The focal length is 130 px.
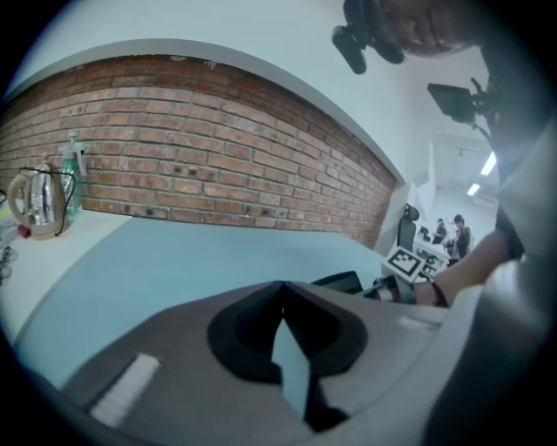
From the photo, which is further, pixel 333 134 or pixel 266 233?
pixel 333 134

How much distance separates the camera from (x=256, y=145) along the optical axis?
0.51 metres

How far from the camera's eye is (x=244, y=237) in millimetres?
515

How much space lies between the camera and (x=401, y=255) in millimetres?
191

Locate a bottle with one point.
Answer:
(73,170)

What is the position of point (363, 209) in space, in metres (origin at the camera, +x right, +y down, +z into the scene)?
(0.716, -0.092, 1.035)

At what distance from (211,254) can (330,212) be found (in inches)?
28.90

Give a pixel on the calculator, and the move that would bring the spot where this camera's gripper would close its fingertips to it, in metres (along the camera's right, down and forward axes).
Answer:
(340, 281), offset (0.105, 0.063, 0.114)

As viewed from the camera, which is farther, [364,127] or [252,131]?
[364,127]

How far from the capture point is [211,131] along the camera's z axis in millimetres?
415

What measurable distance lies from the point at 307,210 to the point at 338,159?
1.221 feet

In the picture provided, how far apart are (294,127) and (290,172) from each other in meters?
0.22

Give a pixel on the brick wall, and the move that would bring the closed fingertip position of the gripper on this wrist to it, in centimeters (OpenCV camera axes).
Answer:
(218,173), offset (-25.7, -23.8, 37.2)

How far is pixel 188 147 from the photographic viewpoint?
0.40 m

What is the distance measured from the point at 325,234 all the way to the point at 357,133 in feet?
2.16

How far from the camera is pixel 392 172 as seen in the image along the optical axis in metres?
0.98

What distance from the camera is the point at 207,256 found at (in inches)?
13.45

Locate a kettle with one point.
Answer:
[34, 206]

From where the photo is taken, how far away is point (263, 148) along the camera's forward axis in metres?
0.53

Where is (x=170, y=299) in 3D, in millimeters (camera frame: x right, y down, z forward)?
(-209, 150, 184)

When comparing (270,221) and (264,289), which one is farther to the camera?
(270,221)
